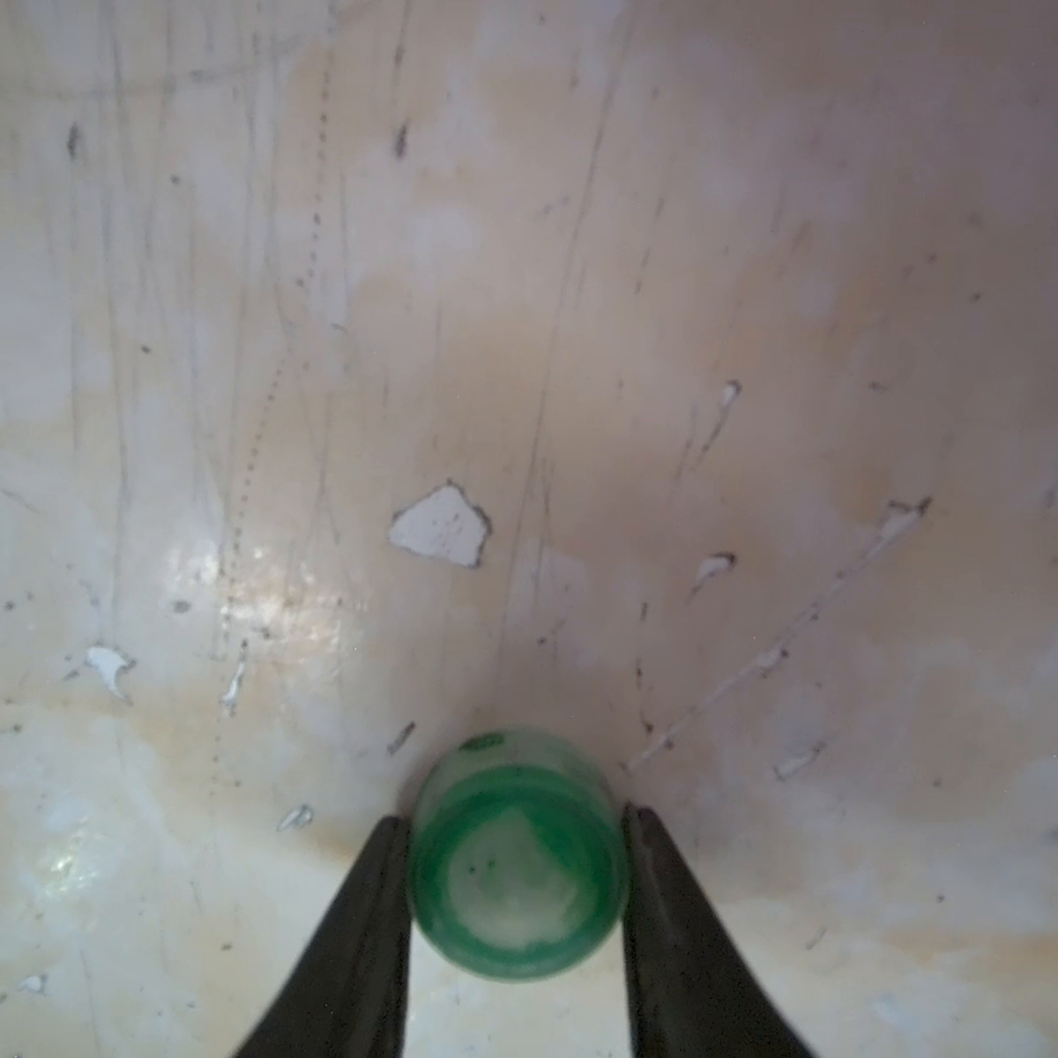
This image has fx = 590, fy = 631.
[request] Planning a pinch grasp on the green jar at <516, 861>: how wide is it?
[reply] 3.1 cm
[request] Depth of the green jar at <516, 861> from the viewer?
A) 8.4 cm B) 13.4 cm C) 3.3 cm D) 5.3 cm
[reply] A) 8.4 cm
